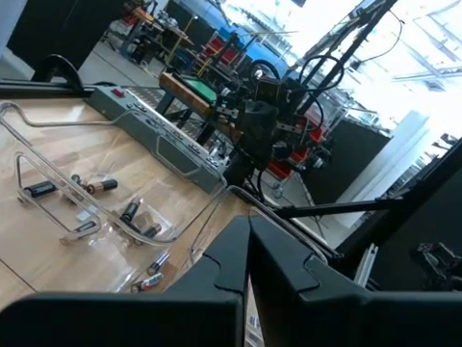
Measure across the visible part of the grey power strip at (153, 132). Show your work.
True size ≈ 31.8 cm
Endpoints: (96, 88), (219, 184)
Size in pixels = √((219 - 96)² + (184 - 88)²) = 156 px
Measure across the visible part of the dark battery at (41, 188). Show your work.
True size ≈ 3.0 cm
Endpoints: (27, 193), (53, 185)
Size in pixels = √((53 - 27)² + (193 - 185)²) = 27 px
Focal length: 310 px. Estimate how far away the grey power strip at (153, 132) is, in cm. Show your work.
Depth = focal length × true size / size in pixels = 310 × 31.8 / 156 = 63.2 cm
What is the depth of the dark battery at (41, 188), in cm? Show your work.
Depth = focal length × true size / size in pixels = 310 × 3.0 / 27 = 34.4 cm
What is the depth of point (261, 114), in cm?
56.0
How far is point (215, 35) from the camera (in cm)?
486.4
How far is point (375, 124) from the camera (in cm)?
460.7
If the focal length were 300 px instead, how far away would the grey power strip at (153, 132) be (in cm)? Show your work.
Depth = focal length × true size / size in pixels = 300 × 31.8 / 156 = 61.2 cm
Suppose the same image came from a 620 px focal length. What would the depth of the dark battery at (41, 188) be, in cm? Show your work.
Depth = focal length × true size / size in pixels = 620 × 3.0 / 27 = 68.9 cm
